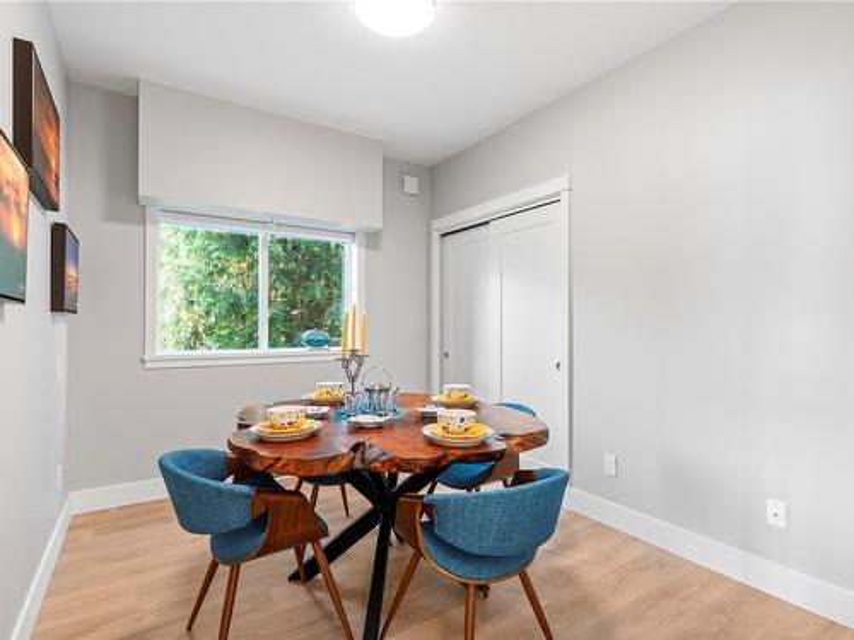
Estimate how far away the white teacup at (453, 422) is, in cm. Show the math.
Opposite edges: (436, 420), (476, 421)
Actual span ≈ 14.4 cm
Span in the image = sqrt((476 - 436)^2 + (421 - 420)^2) = 40 px
Focal length ≈ 470 px
Distance = focal length * actual span / span in the image = 470 * 14.4 / 40 = 169.2 cm
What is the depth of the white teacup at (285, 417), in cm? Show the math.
Opposite edges: (265, 416), (306, 416)
Actual span ≈ 15.0 cm
Span in the image = 306 - 265 = 41 px
Distance = focal length * actual span / span in the image = 470 * 15.0 / 41 = 172.0 cm
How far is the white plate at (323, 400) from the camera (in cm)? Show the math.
Opposite edges: (302, 398), (343, 399)
Actual span ≈ 20.9 cm
Span in the image = sqrt((343 - 302)^2 + (399 - 398)^2) = 41 px
Distance = focal length * actual span / span in the image = 470 * 20.9 / 41 = 239.6 cm
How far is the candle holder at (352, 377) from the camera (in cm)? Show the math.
Opposite edges: (355, 349), (343, 413)
Actual span ≈ 29.4 cm
Span in the image = sqrt((355 - 343)^2 + (413 - 349)^2) = 65 px
Distance = focal length * actual span / span in the image = 470 * 29.4 / 65 = 212.6 cm
